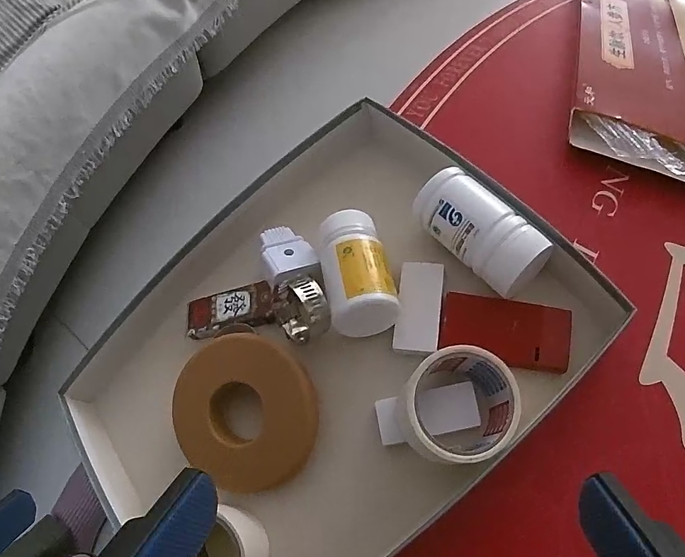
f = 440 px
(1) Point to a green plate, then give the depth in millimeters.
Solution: I don't see the green plate anywhere in the frame.
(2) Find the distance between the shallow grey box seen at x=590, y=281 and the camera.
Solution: It's 192 millimetres away.
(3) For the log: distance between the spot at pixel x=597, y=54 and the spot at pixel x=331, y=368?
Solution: 303 millimetres or so.
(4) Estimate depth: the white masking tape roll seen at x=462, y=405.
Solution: I'd say 196 millimetres.
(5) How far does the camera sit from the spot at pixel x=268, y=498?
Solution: About 210 millimetres from the camera.
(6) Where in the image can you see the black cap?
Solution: I'd need a view that shows the black cap, and this one doesn't.
